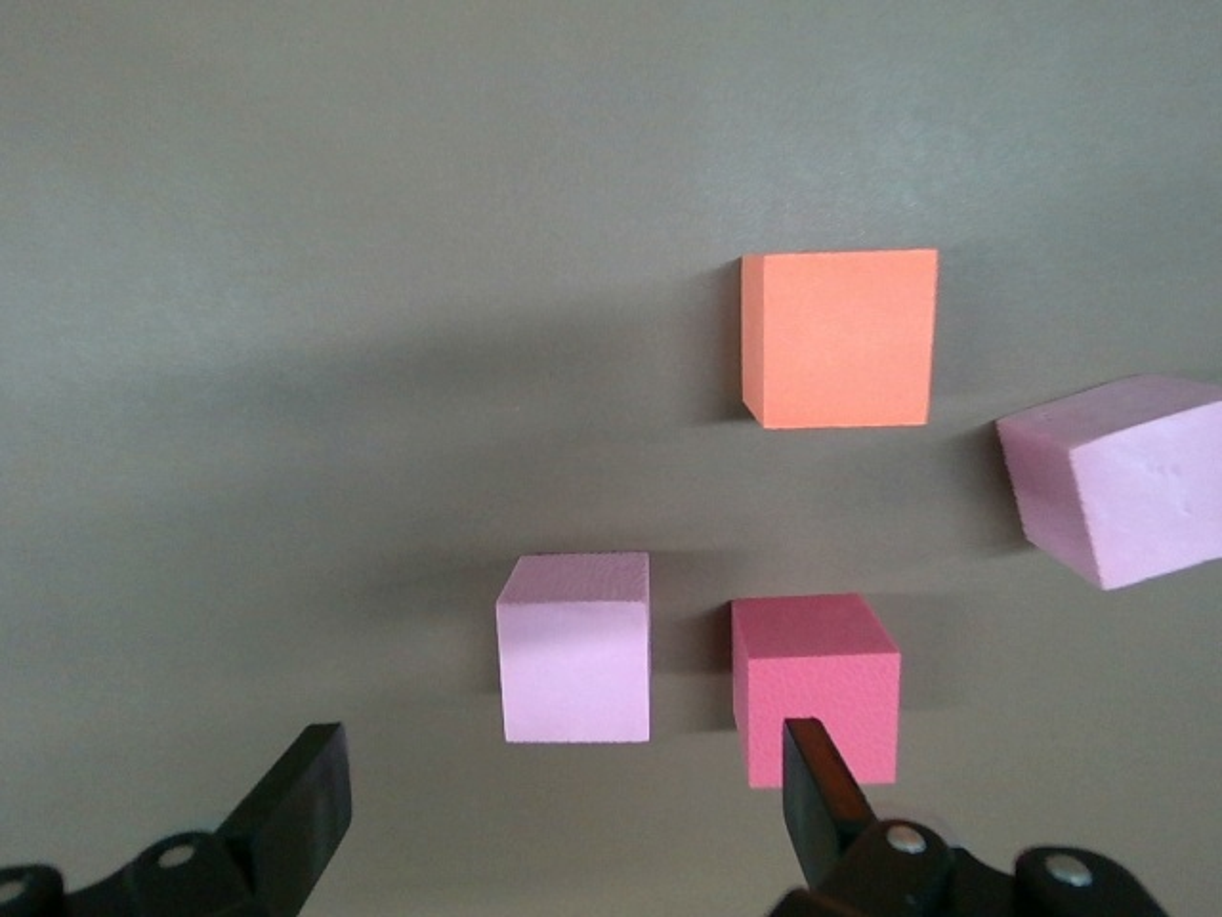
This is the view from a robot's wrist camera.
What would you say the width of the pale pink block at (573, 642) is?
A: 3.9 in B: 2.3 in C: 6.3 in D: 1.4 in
B

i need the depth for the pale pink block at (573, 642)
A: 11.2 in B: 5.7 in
A

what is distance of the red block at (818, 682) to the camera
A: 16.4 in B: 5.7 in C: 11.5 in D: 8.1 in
C

